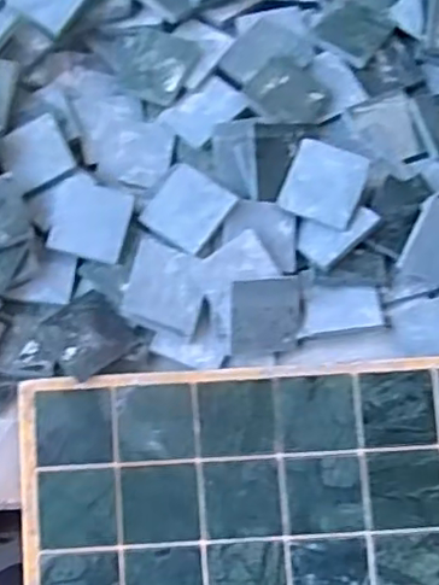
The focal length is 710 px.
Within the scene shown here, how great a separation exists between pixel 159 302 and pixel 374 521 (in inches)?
7.83

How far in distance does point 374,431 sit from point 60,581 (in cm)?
22.3

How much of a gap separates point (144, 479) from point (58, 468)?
0.056m

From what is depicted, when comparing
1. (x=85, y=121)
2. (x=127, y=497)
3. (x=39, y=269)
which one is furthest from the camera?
(x=85, y=121)

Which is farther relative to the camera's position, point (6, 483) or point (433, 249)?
point (433, 249)

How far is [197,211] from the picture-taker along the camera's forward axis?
1.641 ft

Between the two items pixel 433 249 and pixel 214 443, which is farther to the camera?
pixel 433 249

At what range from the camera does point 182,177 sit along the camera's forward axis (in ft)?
1.685

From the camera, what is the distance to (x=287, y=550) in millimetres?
429

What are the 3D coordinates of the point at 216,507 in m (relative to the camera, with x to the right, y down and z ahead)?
(-0.002, 0.136, 0.436)

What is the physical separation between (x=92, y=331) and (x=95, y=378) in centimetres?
3.2

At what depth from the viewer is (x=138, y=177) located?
538mm

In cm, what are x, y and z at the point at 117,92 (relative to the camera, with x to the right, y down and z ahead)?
(-7.7, -14.3, 56.8)

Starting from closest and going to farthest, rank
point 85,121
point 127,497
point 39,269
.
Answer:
1. point 127,497
2. point 39,269
3. point 85,121

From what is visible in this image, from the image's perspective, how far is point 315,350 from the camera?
0.499 m

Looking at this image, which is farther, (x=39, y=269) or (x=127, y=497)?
(x=39, y=269)

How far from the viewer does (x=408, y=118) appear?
0.548 m

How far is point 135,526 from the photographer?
1.430 feet

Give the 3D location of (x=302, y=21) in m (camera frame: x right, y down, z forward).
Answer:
(0.060, -0.195, 0.587)

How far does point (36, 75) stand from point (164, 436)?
0.293 metres

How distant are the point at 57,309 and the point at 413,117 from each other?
0.940 feet

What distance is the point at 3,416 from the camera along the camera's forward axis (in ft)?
1.552

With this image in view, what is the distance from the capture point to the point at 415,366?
1.541 feet
